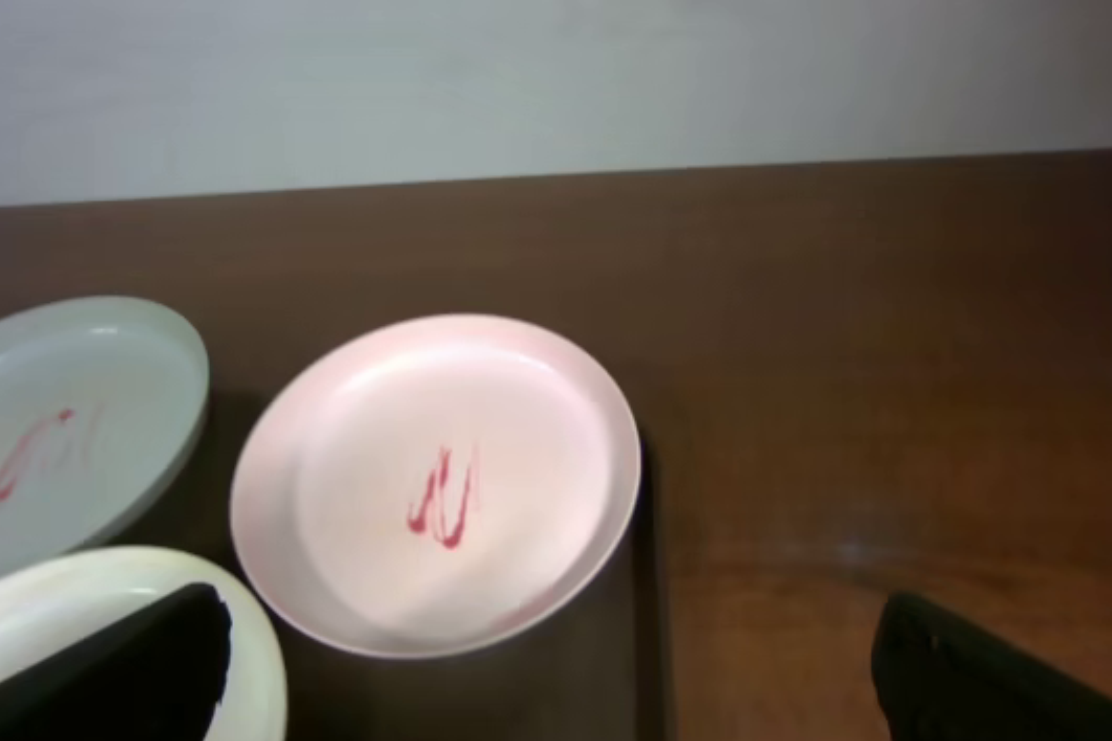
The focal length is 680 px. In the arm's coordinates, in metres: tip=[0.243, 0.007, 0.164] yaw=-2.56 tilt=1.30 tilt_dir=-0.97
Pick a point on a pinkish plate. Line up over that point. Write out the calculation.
Pinkish plate: pixel (438, 482)
Spot straight below the gripper: below the picture
Error right in the picture ≈ -0.063 m
Error up in the picture ≈ 0.166 m
Picture right, in the arm's axes = (cos(yaw), sin(yaw)) = (cos(-2.56), sin(-2.56)) = (-0.836, -0.549)
Picture up, in the arm's axes = (-sin(yaw), cos(yaw)) = (0.549, -0.836)
Move = error right × picture right + error up × picture up = -0.063 × (-0.836, -0.549) + 0.166 × (0.549, -0.836) = (0.144, -0.104) m
Target = tip + move = (0.243, 0.007) + (0.144, -0.104) = (0.387, -0.097) m
Distance to move = √(0.144² + (-0.104)²) = 0.178 m
Lined up already (within 0.02 m)? 0.178 ≥ 0.02, so no
